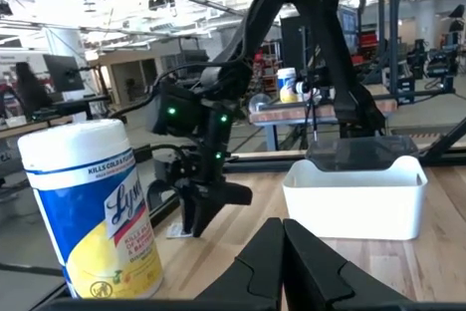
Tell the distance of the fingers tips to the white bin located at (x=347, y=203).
Roughly 33.8 cm.

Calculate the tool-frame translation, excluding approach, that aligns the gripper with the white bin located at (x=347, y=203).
Right: 10.8 cm, down: 12.0 cm.

